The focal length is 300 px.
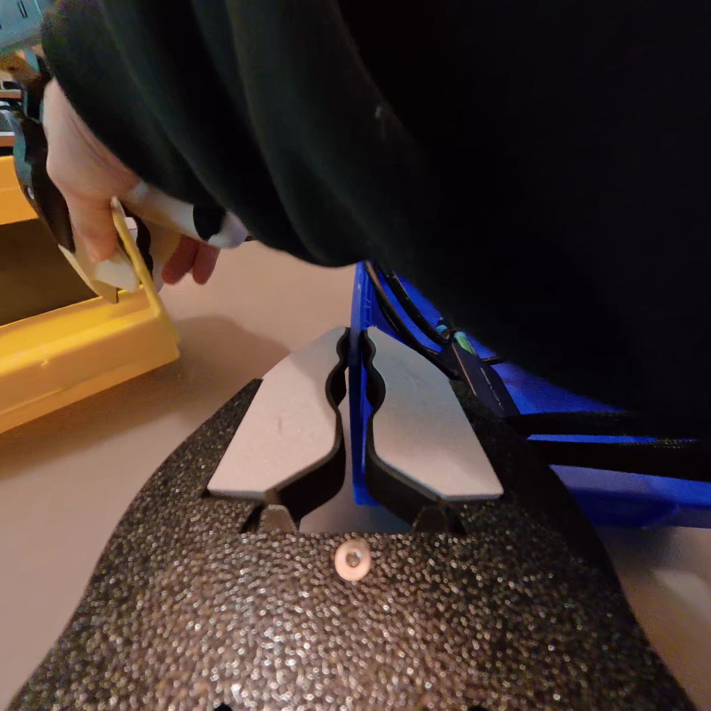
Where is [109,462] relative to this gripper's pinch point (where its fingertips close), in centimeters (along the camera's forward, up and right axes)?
(4.2, -7.7, -15.2)

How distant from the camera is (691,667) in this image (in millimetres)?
127

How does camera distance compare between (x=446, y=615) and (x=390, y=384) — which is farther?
(x=390, y=384)

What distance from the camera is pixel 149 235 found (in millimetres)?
202

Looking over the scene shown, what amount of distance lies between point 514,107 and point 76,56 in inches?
4.82

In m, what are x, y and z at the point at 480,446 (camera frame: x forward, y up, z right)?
(0.073, -0.022, 0.030)

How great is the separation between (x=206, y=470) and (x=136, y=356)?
177 mm

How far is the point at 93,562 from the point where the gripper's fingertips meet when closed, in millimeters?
171

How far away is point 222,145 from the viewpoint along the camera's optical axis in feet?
0.217

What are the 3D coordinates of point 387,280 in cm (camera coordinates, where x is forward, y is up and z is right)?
(24.4, 6.1, 2.6)

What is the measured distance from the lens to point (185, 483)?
0.064 m

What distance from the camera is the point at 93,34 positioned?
81 millimetres

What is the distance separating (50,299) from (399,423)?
1.225 feet

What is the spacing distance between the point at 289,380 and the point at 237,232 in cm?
12.2

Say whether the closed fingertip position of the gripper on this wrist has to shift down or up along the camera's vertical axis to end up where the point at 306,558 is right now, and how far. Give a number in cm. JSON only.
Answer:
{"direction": "down", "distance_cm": 4.4}

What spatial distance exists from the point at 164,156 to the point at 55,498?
192 mm

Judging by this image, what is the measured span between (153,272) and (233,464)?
21.6cm

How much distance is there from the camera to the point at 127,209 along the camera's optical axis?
182mm

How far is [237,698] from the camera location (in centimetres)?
3.7

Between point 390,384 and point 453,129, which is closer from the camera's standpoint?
point 453,129

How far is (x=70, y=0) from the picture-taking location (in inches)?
3.15

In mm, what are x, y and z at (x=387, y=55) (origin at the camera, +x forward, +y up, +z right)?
(46, 46, 5)

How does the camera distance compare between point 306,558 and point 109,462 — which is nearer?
point 306,558

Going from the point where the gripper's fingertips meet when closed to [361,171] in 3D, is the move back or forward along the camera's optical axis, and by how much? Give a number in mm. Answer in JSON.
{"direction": "back", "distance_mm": 92}

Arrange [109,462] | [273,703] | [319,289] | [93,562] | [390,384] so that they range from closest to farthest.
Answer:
[273,703] → [390,384] → [93,562] → [109,462] → [319,289]

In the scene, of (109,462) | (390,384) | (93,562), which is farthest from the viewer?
(109,462)

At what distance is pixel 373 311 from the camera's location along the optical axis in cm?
25.9
